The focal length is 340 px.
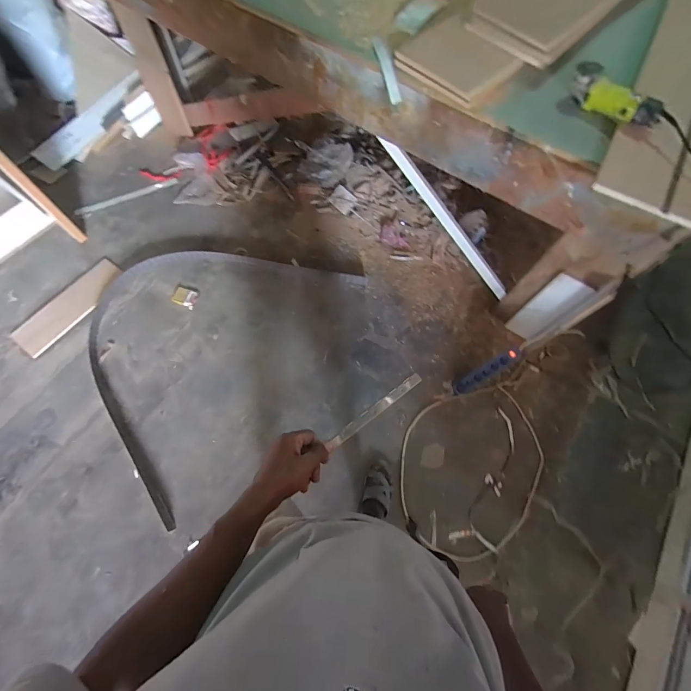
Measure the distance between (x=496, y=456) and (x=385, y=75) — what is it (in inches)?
56.71

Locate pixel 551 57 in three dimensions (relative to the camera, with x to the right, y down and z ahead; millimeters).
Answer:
(601, -839, 987)

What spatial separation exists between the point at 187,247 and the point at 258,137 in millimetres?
825

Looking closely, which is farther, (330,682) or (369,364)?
(369,364)

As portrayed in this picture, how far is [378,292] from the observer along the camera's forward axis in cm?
173.9

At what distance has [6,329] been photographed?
1532 millimetres

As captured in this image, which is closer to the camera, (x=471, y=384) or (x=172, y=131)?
(x=471, y=384)

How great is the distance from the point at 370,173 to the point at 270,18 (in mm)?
808

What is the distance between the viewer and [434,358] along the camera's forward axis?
5.075ft

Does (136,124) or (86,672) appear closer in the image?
(86,672)

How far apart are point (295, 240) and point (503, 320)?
1116mm

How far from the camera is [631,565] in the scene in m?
1.318

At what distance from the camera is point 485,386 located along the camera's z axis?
1.485 meters

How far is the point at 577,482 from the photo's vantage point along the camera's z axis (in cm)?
141.0

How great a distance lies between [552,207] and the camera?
107.6 centimetres

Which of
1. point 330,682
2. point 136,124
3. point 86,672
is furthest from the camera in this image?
point 136,124

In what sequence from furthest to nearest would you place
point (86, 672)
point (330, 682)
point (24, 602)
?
point (24, 602), point (86, 672), point (330, 682)

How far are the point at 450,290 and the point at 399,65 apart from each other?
3.085ft

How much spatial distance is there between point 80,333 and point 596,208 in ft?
6.743

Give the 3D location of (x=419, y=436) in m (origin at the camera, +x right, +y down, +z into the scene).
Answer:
(0.307, 0.380, 1.410)

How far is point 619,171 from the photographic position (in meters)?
0.851

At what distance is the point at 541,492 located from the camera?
136.6cm

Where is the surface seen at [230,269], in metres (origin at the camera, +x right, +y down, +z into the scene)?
(-0.584, -0.388, 1.718)
